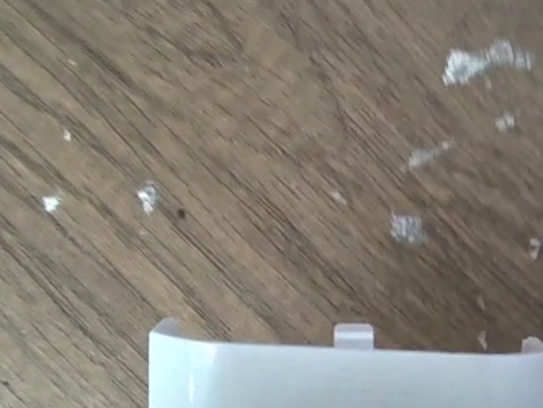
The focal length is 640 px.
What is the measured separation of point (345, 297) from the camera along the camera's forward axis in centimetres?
15.0

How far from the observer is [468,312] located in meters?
0.145

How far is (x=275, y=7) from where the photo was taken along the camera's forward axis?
16.9cm

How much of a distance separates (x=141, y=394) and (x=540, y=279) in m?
0.098

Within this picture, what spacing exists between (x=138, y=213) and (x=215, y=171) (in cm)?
2.1

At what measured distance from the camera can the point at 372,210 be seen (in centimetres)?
15.4

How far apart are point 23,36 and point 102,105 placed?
0.090 ft

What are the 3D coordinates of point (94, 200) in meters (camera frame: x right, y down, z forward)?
(-0.042, 0.000, 0.163)

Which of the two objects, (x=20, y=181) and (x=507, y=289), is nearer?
(x=507, y=289)

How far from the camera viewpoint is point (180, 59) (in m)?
0.168

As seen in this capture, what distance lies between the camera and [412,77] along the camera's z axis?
160mm

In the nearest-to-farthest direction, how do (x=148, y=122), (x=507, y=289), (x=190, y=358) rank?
(x=190, y=358), (x=507, y=289), (x=148, y=122)

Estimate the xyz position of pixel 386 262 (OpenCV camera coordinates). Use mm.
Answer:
(28, 14, 150)

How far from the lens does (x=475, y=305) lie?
145 millimetres

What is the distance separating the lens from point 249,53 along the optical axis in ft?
0.547

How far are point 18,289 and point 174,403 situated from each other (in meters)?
0.090

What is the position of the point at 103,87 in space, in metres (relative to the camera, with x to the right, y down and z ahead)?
(-0.041, -0.028, 0.169)

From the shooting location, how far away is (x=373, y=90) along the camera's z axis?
16.0 cm

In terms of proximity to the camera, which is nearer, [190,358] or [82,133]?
[190,358]

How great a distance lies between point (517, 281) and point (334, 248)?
45 millimetres

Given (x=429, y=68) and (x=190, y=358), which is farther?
(x=429, y=68)

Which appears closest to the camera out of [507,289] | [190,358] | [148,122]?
[190,358]
